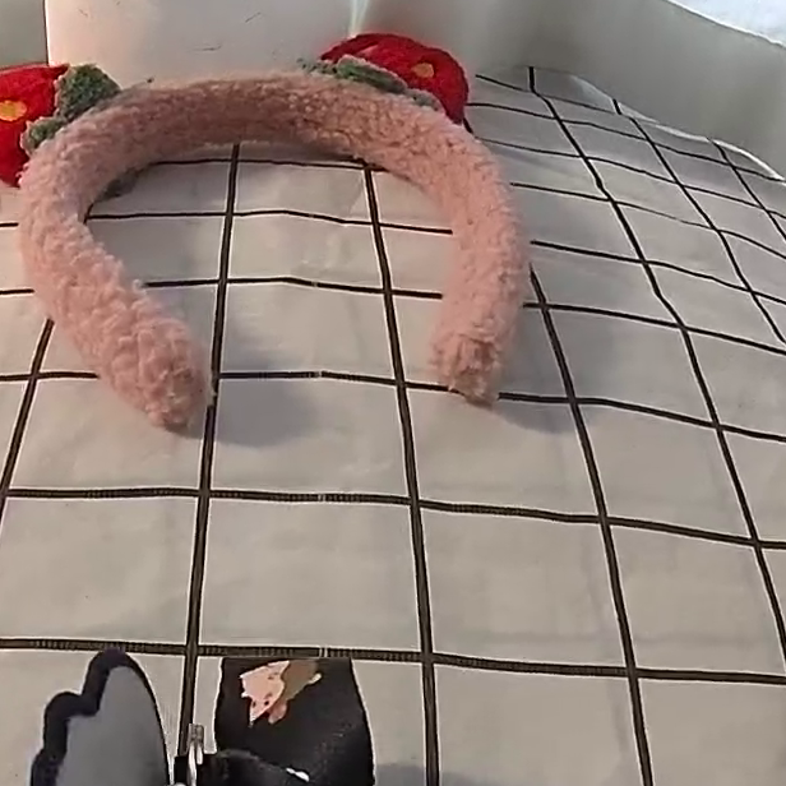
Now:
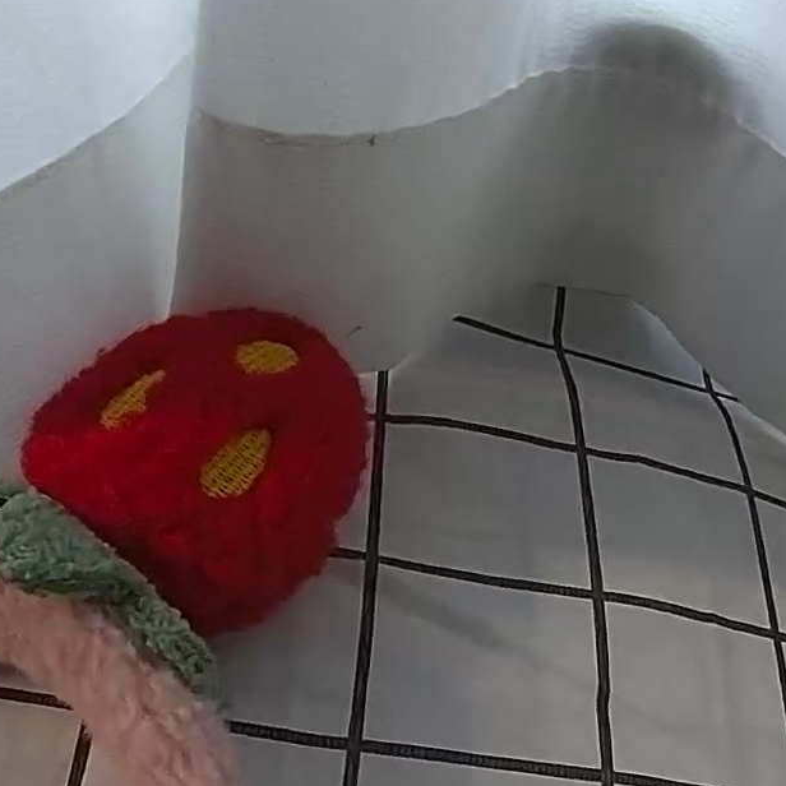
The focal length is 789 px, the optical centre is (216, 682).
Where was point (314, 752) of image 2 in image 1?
hidden
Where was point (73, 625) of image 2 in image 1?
[382, 100]
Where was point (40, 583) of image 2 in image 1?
[366, 84]
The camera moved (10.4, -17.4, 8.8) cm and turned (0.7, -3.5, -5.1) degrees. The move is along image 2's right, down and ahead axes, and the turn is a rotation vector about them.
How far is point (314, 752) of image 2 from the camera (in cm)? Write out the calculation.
Same point in image 1: hidden, so can't triangulate
Depth by eye: about 13.2 cm
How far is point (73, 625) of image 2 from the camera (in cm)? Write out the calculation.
Same point in image 1: (382, 100)
Lens distortion: too large to triangulate
Depth by eye: about 11.2 cm
